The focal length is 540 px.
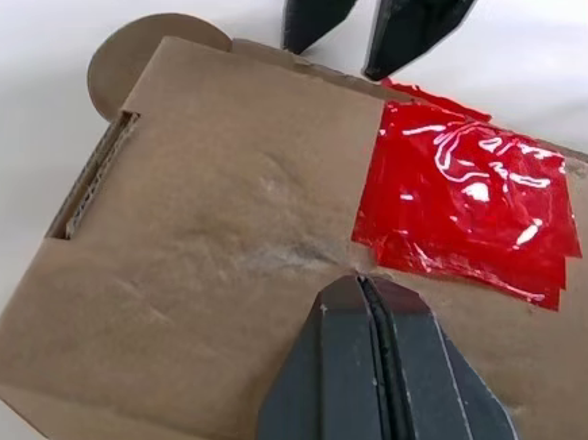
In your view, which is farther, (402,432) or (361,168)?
(361,168)

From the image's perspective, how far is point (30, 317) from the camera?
8.9 cm

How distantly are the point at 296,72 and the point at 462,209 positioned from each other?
0.054 metres

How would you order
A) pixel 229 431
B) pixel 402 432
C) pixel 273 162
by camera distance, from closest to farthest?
pixel 402 432, pixel 229 431, pixel 273 162

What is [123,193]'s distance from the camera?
10.7 centimetres

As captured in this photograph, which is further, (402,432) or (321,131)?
(321,131)

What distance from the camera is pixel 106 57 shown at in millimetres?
152

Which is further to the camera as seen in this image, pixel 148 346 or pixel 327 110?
pixel 327 110

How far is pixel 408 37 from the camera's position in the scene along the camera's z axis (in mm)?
157

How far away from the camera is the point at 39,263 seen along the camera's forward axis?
0.310ft

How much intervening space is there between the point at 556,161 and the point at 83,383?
0.365ft

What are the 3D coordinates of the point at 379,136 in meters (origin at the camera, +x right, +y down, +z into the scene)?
(0.019, -0.019, 0.123)

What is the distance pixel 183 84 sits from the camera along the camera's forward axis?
125 mm

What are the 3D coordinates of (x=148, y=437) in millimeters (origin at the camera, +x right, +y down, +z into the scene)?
(-26, 39, 94)

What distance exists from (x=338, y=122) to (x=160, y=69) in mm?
43

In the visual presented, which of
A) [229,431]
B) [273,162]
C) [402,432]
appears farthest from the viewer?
[273,162]

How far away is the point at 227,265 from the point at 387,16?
0.092 meters

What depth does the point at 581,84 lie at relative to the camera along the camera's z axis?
0.842 feet

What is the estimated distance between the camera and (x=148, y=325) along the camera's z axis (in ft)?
0.304

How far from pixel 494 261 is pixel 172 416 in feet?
0.226

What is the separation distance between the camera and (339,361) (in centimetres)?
6.4

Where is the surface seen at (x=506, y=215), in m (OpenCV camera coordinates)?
(0.046, -0.001, 0.114)

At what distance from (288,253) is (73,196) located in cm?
4.3
